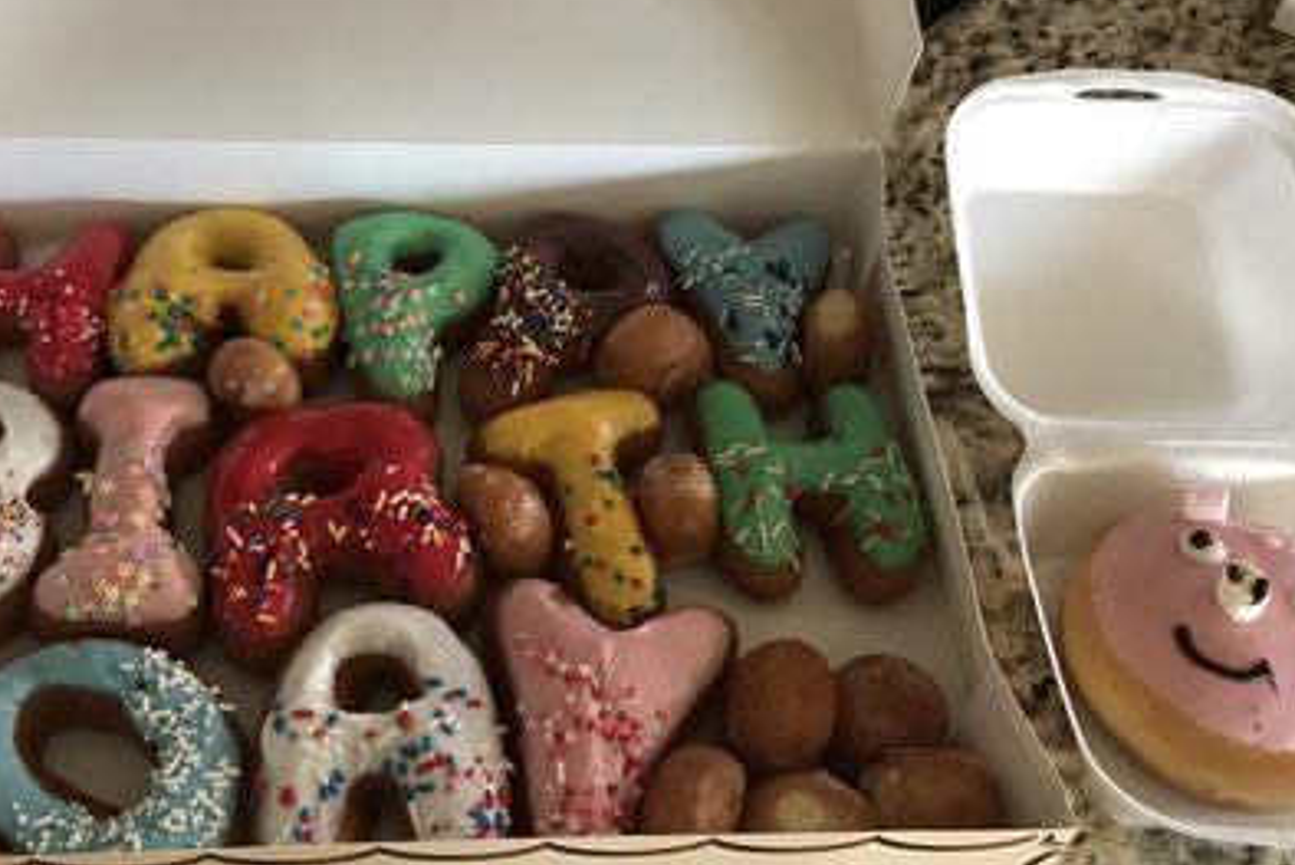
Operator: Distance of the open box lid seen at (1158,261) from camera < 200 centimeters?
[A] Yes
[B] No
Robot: [A]
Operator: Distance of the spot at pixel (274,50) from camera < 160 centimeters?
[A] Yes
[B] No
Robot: [A]
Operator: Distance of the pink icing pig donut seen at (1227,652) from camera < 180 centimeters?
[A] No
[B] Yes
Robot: [B]
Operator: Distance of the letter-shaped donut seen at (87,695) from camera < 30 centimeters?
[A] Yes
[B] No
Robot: [B]
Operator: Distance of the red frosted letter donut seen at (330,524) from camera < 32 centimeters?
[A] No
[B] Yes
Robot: [A]
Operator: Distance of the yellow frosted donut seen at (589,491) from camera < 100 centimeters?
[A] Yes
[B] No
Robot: [A]
